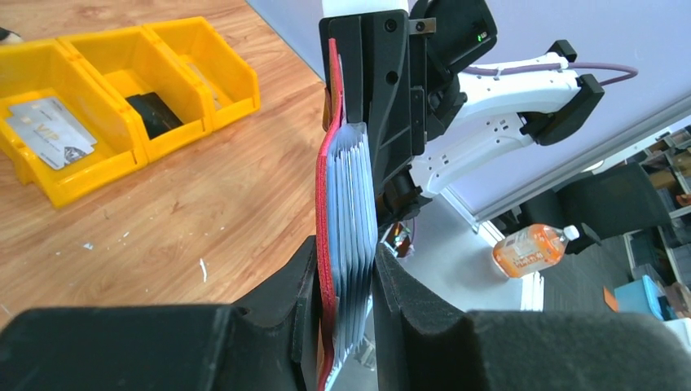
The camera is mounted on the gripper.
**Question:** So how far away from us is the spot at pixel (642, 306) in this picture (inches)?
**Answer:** The spot at pixel (642, 306) has a depth from the camera of 126.2 inches.

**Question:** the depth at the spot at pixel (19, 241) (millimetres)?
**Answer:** The estimated depth of the spot at pixel (19, 241) from the camera is 383 millimetres.

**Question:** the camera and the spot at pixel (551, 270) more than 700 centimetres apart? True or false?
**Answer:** False

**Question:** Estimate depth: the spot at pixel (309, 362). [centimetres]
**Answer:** Relative to the camera, the spot at pixel (309, 362) sits at a depth of 9.6 centimetres.

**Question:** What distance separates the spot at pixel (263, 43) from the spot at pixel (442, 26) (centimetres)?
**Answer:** The vector from the spot at pixel (263, 43) to the spot at pixel (442, 26) has a length of 62.3 centimetres.

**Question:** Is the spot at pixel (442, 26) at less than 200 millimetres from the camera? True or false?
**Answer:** False

